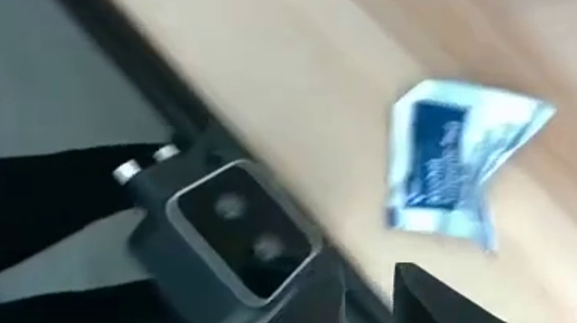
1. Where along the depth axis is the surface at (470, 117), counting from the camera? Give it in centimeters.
The camera is 14.8 centimeters from the surface at (470, 117).
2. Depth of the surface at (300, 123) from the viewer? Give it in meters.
Maybe 0.177 meters.
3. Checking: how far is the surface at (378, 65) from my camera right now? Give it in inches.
That's 6.3 inches.
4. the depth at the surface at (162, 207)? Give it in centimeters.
Looks like 14.7 centimeters.
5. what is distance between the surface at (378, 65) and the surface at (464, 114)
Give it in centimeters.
About 3.1 centimeters, straight-line.
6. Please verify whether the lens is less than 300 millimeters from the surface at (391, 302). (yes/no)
yes
